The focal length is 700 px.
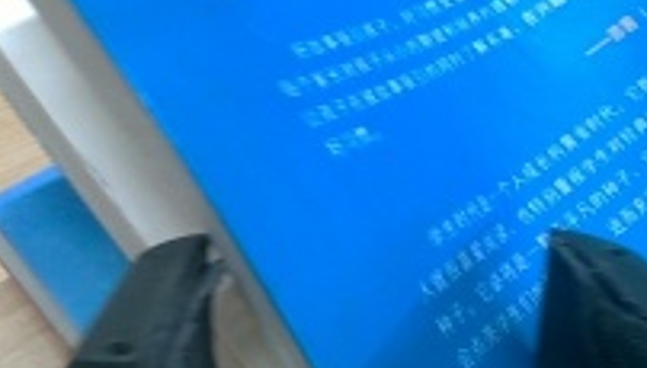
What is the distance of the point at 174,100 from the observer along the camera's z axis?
0.120 metres

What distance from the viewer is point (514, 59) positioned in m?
0.149

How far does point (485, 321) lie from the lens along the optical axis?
111 mm

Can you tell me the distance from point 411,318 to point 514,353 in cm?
1.9

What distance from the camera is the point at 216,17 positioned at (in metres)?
0.129

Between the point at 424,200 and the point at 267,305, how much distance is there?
0.120 feet

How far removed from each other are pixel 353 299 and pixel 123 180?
0.049m

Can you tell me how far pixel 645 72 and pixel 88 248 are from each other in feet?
0.450

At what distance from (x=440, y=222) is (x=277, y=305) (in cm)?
3.7

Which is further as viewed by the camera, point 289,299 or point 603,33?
point 603,33

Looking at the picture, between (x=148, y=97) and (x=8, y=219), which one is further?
(x=8, y=219)

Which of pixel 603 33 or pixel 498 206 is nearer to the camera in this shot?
pixel 498 206

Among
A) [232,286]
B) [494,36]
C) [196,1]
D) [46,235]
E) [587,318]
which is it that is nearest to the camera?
[587,318]

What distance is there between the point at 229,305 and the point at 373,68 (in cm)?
5.6

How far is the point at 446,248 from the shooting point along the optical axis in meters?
0.124

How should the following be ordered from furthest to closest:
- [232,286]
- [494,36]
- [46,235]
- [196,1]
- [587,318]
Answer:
[46,235]
[494,36]
[196,1]
[232,286]
[587,318]

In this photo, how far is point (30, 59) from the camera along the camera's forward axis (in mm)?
137

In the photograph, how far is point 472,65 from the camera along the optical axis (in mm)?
144

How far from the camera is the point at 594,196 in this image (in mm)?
141

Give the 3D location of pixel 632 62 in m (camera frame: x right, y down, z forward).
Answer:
(0.069, -0.027, 0.160)

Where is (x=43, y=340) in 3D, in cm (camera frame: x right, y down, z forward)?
(-8.0, 4.5, 19.2)

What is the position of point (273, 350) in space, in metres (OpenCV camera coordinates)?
(-0.009, 0.029, 0.117)

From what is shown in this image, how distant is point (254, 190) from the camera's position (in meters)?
0.117
